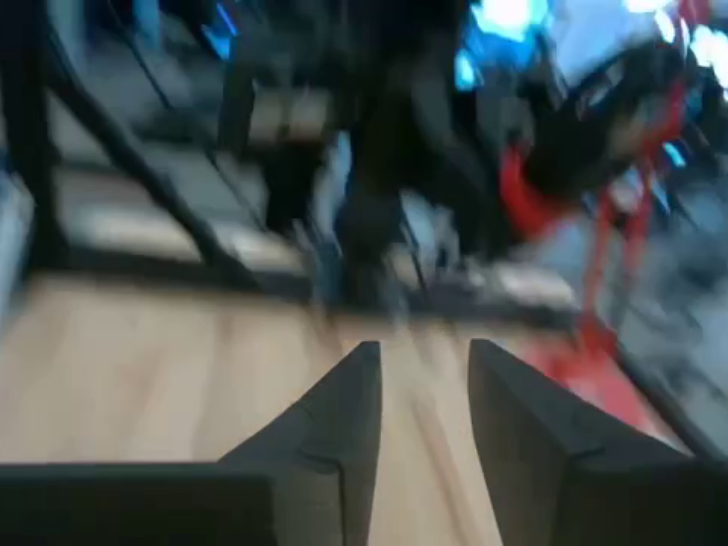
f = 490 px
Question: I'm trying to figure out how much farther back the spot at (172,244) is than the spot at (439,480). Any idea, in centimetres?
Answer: About 21.2 cm further away.

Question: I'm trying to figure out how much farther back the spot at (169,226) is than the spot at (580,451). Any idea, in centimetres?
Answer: About 61.9 cm further away.

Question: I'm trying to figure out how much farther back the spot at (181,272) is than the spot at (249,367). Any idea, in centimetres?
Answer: About 9.5 cm further away.

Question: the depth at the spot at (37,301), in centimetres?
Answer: About 51.4 cm.

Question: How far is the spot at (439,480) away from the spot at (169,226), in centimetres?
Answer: About 48.4 cm.

